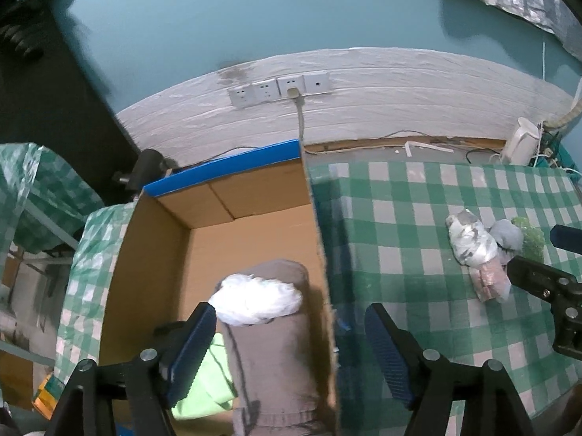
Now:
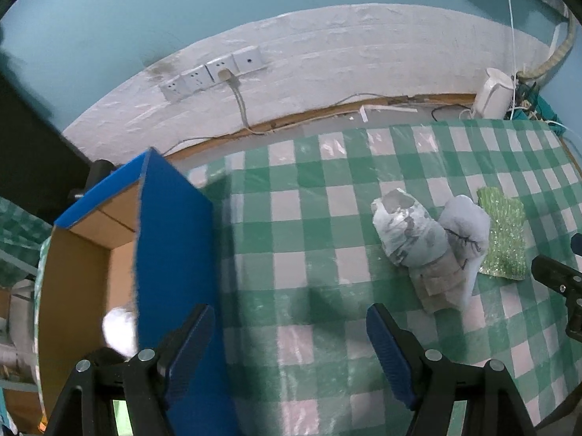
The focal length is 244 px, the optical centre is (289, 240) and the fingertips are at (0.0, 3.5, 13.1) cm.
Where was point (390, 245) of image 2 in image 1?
[460, 247]
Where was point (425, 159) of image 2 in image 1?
[478, 192]
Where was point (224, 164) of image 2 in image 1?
[328, 170]
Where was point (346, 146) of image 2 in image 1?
[425, 174]
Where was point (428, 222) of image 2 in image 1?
[486, 234]
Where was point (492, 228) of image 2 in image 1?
[522, 246]
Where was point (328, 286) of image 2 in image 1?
[417, 275]
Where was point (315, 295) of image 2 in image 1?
[408, 280]
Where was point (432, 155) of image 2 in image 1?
[482, 189]
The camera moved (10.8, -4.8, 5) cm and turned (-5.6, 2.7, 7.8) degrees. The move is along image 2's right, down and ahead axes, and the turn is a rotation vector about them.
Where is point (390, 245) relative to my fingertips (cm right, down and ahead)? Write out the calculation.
Same point in image 1: (460, 247)
Lens distortion: too large to triangulate
Depth by eye ~ 20.5 cm
Right of the camera ~ 9.0 cm
Down from the camera ~ 0.4 cm
From the fingertips = (right, down, depth) - fingertips = (9.0, 0.4, 20.5) - (0.0, 3.5, 13.1) = (9.0, -3.1, 7.4) cm
If I closed now, would that point be between the fingertips? no
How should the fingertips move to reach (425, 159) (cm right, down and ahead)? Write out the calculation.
Same point in image 1: (478, 192)
Lens distortion: too large to triangulate
Depth by eye ~ 24.8 cm
Right of the camera ~ 16.5 cm
Down from the camera ~ -9.8 cm
From the fingertips = (right, down, depth) - fingertips = (16.5, -9.8, 24.8) - (0.0, 3.5, 13.1) = (16.5, -13.3, 11.7) cm
If I closed now, would that point be between the fingertips? no
